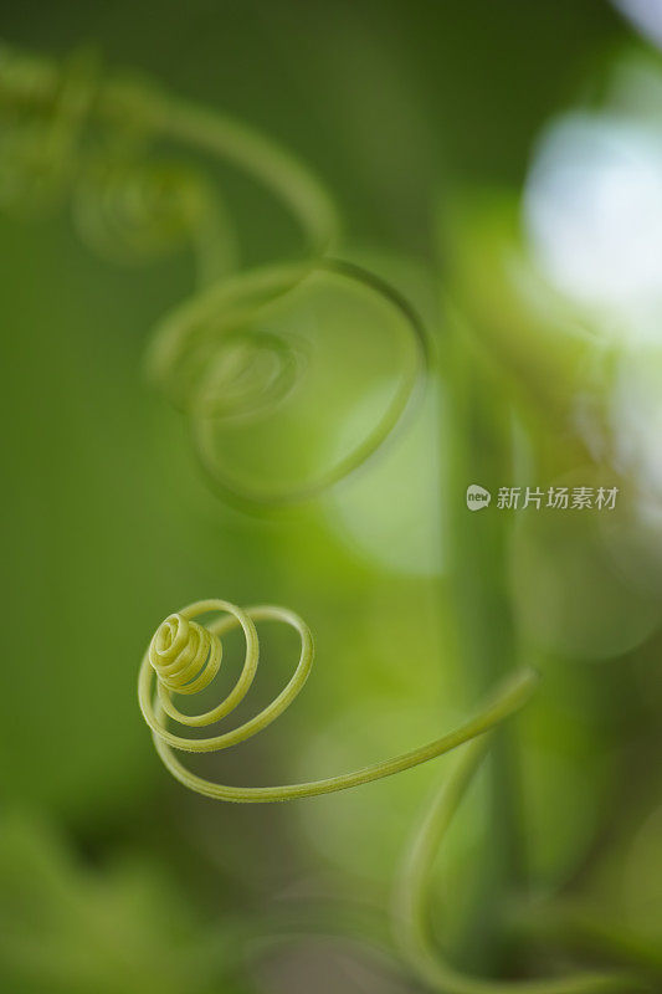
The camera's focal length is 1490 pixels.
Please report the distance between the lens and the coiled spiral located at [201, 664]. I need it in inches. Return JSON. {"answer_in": 7.3}
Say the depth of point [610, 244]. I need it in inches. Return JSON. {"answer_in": 10.3}
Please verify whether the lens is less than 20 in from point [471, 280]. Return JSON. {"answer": true}
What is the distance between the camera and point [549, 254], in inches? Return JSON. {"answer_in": 10.8}
